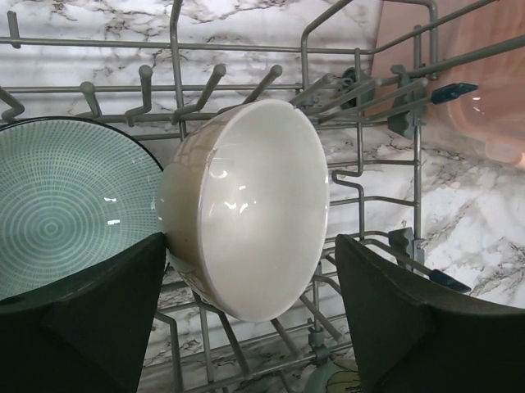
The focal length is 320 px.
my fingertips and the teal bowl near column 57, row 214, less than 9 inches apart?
yes
